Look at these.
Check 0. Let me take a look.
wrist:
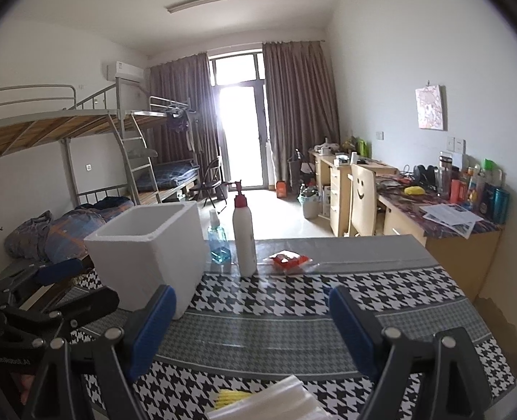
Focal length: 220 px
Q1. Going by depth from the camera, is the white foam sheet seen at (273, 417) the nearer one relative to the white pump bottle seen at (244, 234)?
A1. yep

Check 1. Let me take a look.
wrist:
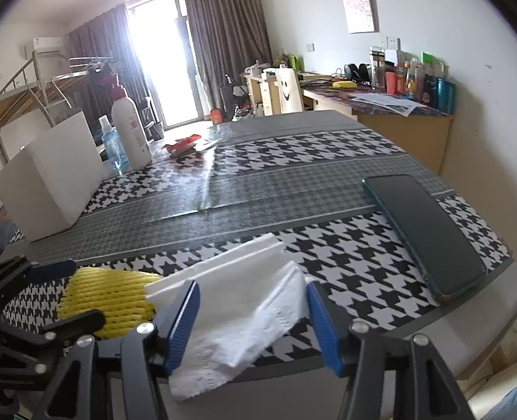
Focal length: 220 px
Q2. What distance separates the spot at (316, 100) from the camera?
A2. 0.831 metres

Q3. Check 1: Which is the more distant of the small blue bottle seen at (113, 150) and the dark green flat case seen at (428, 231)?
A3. the small blue bottle

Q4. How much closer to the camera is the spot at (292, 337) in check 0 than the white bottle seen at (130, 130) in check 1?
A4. 0.044 metres

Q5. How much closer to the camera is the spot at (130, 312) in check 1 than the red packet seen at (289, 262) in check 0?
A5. 0.313 metres

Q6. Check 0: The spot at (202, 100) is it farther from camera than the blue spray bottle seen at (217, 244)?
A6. yep

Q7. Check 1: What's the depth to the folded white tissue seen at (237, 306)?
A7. 0.129 metres

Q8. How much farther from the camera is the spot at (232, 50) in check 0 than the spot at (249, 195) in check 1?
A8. 2.884 metres

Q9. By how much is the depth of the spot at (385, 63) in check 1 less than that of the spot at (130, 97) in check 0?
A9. 2.186 metres

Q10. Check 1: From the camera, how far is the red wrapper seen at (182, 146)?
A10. 0.371 metres

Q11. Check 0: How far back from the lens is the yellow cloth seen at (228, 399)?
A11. 0.178 metres

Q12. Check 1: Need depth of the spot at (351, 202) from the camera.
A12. 0.215 metres

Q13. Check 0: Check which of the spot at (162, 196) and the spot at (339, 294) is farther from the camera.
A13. the spot at (162, 196)

